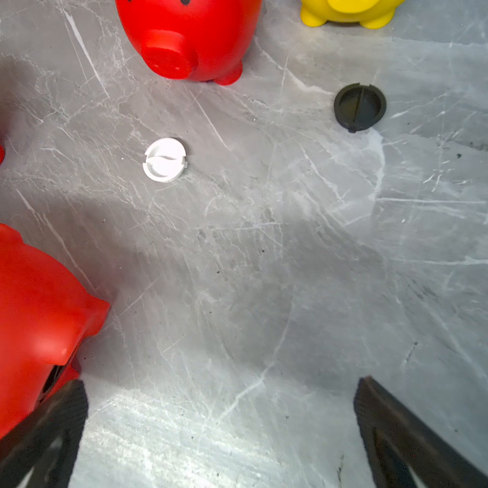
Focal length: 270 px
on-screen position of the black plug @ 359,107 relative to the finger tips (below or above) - Above.
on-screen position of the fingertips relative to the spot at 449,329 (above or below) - Below.
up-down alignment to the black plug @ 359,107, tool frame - 8 cm up.
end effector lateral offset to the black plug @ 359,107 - 10 cm right.
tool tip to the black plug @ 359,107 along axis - 16 cm.
